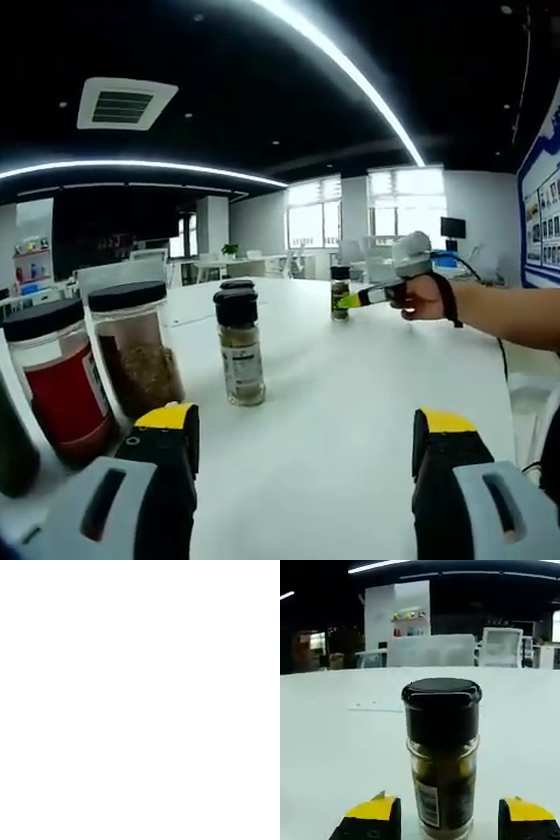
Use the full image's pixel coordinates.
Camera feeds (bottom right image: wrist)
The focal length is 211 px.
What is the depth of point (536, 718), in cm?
34.8
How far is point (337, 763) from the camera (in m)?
0.221
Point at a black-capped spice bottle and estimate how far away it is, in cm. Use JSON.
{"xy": [441, 760], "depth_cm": 9.7}
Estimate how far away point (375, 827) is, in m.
0.069
